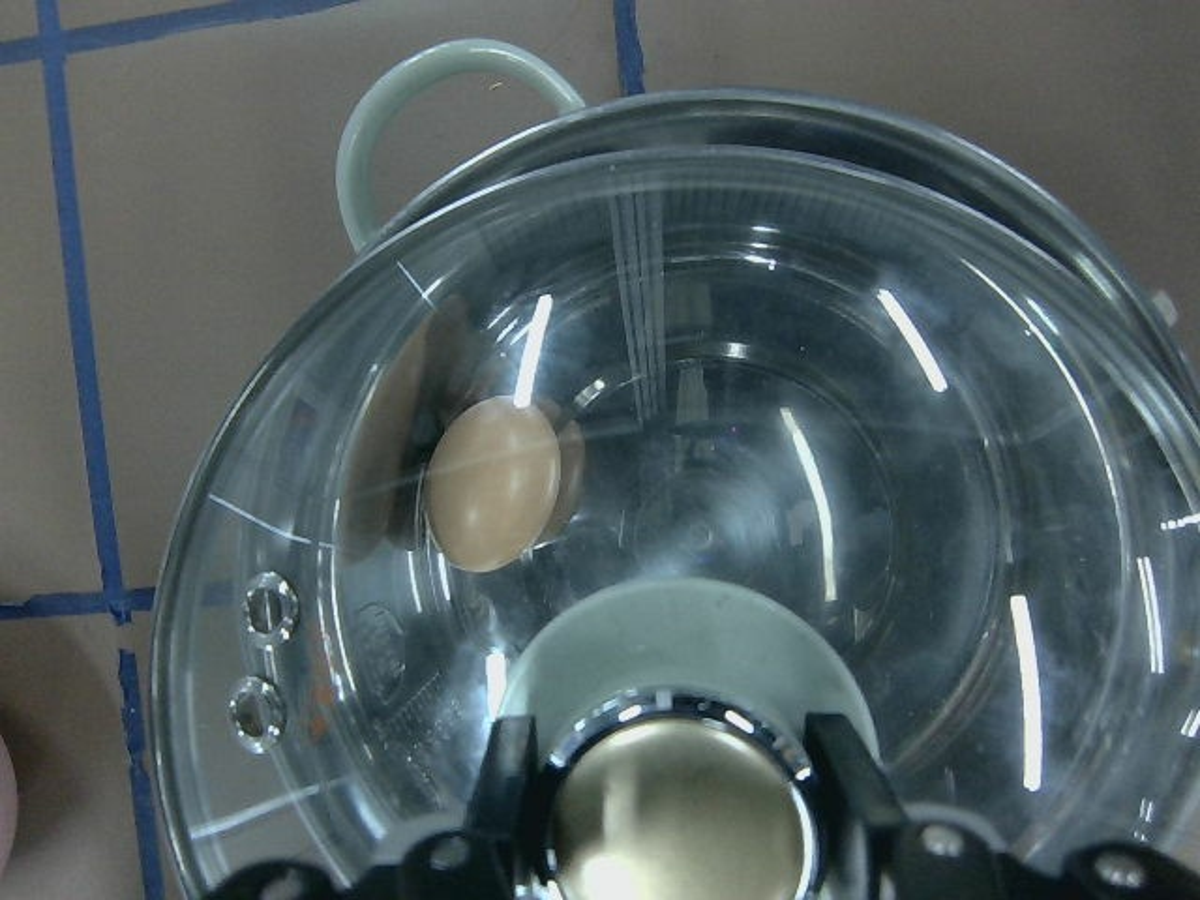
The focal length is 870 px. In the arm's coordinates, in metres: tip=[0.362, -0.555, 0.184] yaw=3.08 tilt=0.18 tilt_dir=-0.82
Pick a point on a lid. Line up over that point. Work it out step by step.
Lid: at (385, 488)
Spot straight below the gripper: (667, 764)
Error right in the picture ≈ -0.084 m
Error up in the picture ≈ 0.049 m
Picture right, in the arm's axes = (cos(yaw), sin(yaw)) = (cos(3.08), sin(3.08)) = (-0.998, 0.062)
Picture up, in the arm's axes = (-sin(yaw), cos(yaw)) = (-0.062, -0.998)
Move = error right × picture right + error up × picture up = -0.084 × (-0.998, 0.062) + 0.049 × (-0.062, -0.998) = (0.081, -0.054) m
Goal = tip + move = (0.362, -0.555) + (0.081, -0.054) = (0.443, -0.609) m
Distance to move = √(0.081² + (-0.054)²) = 0.097 m
Lined up to begin with (within 0.02 m)? 0.097 ≥ 0.02, so no
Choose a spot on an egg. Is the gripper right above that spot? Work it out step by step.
Egg: at (494, 473)
Spot straight below the gripper: (667, 764)
Error right in the picture ≈ -0.058 m
Error up in the picture ≈ 0.053 m
Picture right, in the arm's axes = (cos(yaw), sin(yaw)) = (cos(3.08), sin(3.08)) = (-0.998, 0.062)
Picture up, in the arm's axes = (-sin(yaw), cos(yaw)) = (-0.062, -0.998)
Move = error right × picture right + error up × picture up = -0.058 × (-0.998, 0.062) + 0.053 × (-0.062, -0.998) = (0.055, -0.056) m
Goal = tip + move = (0.362, -0.555) + (0.055, -0.056) = (0.417, -0.611) m
Distance to move = √(0.055² + (-0.056)²) = 0.078 m
Lined up (within 0.02 m)? 0.078 ≥ 0.02, so no
